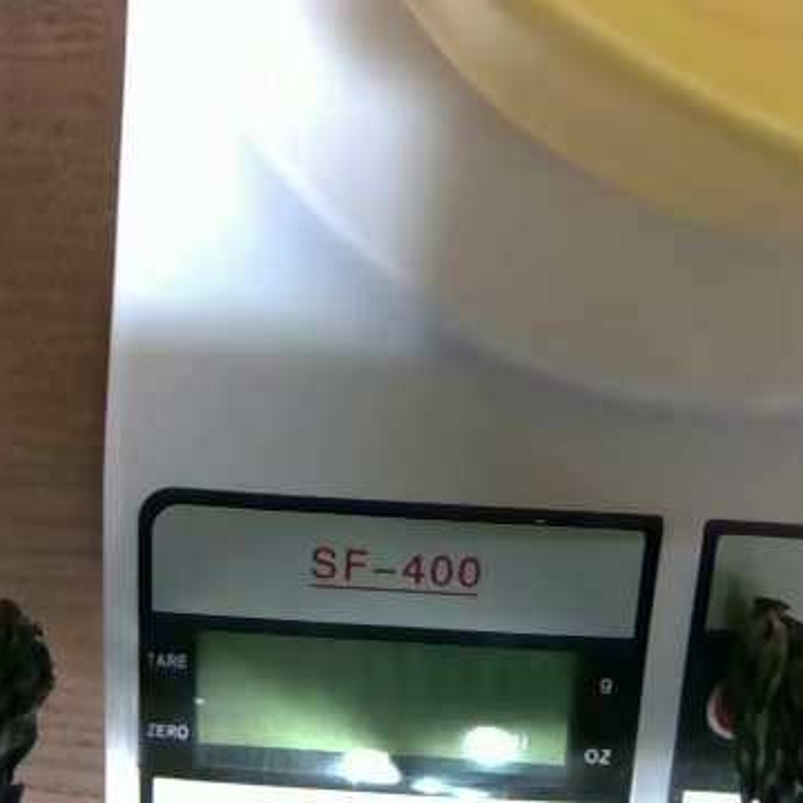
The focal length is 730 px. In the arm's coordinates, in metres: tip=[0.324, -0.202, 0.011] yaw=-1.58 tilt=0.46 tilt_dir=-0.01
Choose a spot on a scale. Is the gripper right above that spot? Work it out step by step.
Scale: at (366, 449)
Spot straight below the gripper: (386, 655)
Gap right in the image ≈ -0.003 m
Gap up in the image ≈ 0.027 m
Image right, in the arm's axes = (cos(yaw), sin(yaw)) = (cos(-1.58), sin(-1.58)) = (-0.009, -1.000)
Image up, in the arm's axes = (-sin(yaw), cos(yaw)) = (1.000, -0.009)
Move = gap right · image right + gap up · image up = -0.003 · (-0.009, -1.000) + 0.027 · (1.000, -0.009) = (0.027, 0.003) m
New position = tip + move = (0.324, -0.202) + (0.027, 0.003) = (0.351, -0.199) m
Distance to move = √(0.027² + 0.003²) = 0.027 m
Lined up (within 0.02 m)? 0.027 ≥ 0.02, so no
